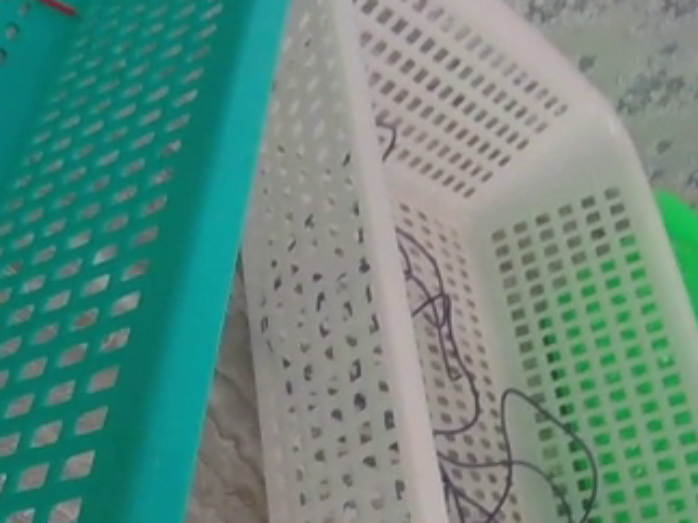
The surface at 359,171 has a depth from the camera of 10.5 inches.
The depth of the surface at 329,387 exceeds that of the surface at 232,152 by 2.4 inches.
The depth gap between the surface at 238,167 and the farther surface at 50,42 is 4.5 inches.
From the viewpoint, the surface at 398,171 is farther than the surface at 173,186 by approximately 9.7 inches.
